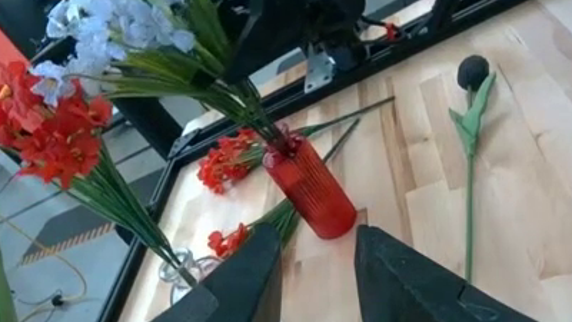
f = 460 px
Q: The spot at 528,276 vs the spot at 180,223, which is nearer the lens?
A: The spot at 528,276 sits closer.
Q: Find the depth of the spot at 525,319. (Unit: cm) No need to be exact.
A: I'd say 6 cm.
Q: Judging from the image, how far is the spot at 32,206 from the spot at 180,223 (cm)? No need to be exact.
A: Best guess: 429 cm.
Q: What distance is there between the spot at 528,276 and the spot at 312,37 (cm)? No need to be exact.
A: Best guess: 24 cm.
Q: Estimate the distance between the camera and the spot at 351,292. (Unit: cm) No need to be exact.
A: Around 43 cm.
Q: The spot at 371,249 is how far from the spot at 525,319 (cm)? No need to be exact.
A: They're about 3 cm apart.
Q: What's the range from the camera to the spot at 371,249 (cm)? No need to be exact.
A: That's 9 cm.
